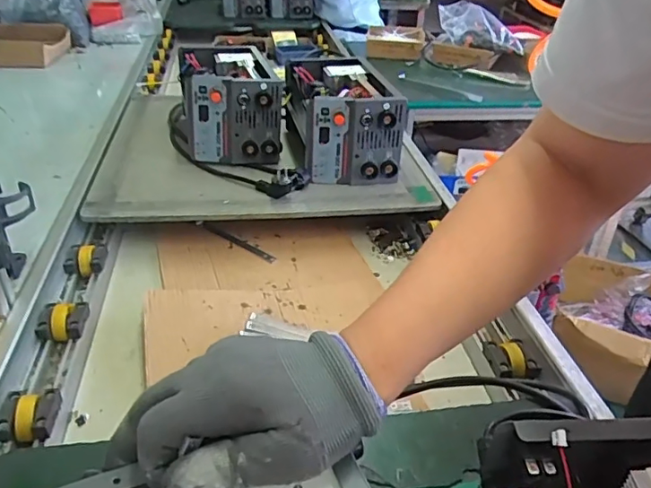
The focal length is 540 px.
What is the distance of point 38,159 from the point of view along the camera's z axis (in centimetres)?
107.6

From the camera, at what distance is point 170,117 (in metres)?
1.172

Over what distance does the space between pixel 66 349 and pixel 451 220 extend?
0.523m

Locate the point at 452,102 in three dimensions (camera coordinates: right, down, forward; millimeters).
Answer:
(320, -356, 1365)

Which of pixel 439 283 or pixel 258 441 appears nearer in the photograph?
pixel 258 441

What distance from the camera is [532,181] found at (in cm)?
34.3

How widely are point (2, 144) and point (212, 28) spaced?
3.864ft

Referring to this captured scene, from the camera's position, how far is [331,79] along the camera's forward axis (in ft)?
3.400

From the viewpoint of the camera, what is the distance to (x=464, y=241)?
0.333 meters

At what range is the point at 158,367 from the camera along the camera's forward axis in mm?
653

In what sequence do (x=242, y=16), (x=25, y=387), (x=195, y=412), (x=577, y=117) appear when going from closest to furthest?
(x=195, y=412) → (x=577, y=117) → (x=25, y=387) → (x=242, y=16)

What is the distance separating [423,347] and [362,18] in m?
2.086

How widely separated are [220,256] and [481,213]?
23.94 inches

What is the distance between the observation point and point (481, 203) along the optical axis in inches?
13.81

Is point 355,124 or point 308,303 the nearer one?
point 308,303

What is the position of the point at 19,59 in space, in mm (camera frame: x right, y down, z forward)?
(-796, -479, 1408)

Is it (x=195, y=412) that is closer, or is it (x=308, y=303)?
(x=195, y=412)

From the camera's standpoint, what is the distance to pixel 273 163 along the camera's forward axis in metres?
1.024

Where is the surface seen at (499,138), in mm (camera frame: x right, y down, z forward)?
(552, -335, 1723)

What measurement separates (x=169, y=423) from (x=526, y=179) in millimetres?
255

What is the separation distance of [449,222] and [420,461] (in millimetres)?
253

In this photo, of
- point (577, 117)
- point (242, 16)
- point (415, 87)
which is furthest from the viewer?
point (242, 16)

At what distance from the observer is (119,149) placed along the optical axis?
3.427 feet
